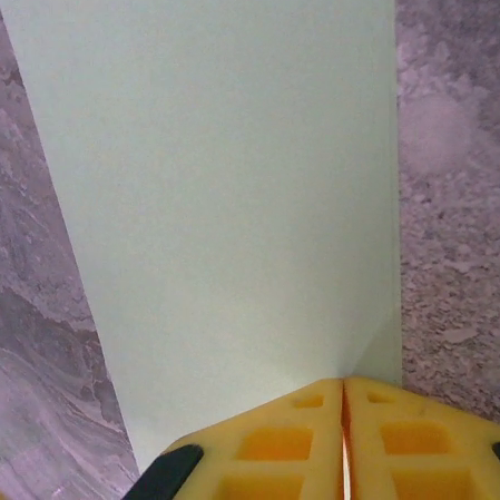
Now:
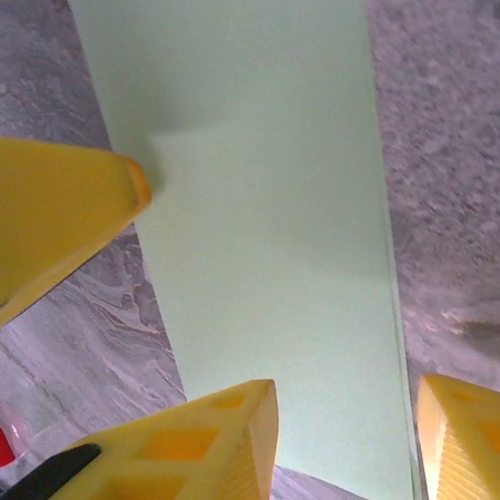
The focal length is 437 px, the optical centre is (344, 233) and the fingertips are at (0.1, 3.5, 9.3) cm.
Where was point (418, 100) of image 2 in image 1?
[441, 283]
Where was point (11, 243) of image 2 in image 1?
out of view
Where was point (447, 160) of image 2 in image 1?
[472, 355]
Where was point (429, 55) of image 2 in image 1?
[460, 238]
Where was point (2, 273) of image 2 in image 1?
out of view
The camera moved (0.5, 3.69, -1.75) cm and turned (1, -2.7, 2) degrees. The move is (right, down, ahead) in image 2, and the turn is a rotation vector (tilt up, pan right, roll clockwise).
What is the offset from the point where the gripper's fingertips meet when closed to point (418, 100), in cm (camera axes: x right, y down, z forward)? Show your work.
In image 1: (441, 283)
Lens distortion: small
Corrected for the turn = (441, 283) rotated by (-1, 2.7, -2) degrees = (465, 288)
Disparity in y = 288 - 100 = 188 px
Pixels from centre = 288 - 233 = 55 px
Depth = (focal length × move down - pixels from centre × move ahead) / disparity = (437 × 3.69 - 55 × (-1.75)) / 188 = (1612.53 - (-96.25)) / 188 = 1708.78 / 188 = 9.1 cm
Right of the camera = (x - centre x) × depth / focal length = (418 - 344) × 9.1 / 437 = 1.5 cm
Down from the camera = (y - centre y) × depth / focal length = (100 - 233) × 9.1 / 437 = -2.8 cm
From the fingertips = (right, down, depth) - fingertips = (1.5, -2.8, 9.1) - (0.1, 3.5, 9.3) = (1.4, -6.3, -0.2) cm
Would closing now pinch that exact spot? no
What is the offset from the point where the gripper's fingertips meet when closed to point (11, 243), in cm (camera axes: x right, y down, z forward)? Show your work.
In image 1: out of view, so can't triangulate
Depth by eye ≈ 8.2 cm
Right of the camera = (x - centre x) × depth / focal length = (11 - 344) × 8.2 / 437 = -6.2 cm
Down from the camera = (y - centre y) × depth / focal length = (243 - 233) × 8.2 / 437 = 0.2 cm
From the fingertips = (right, down, depth) - fingertips = (-6.2, 0.2, 8.2) - (0.1, 3.5, 9.3) = (-6.3, -3.3, -1.1) cm
Would closing now pinch that exact spot? no
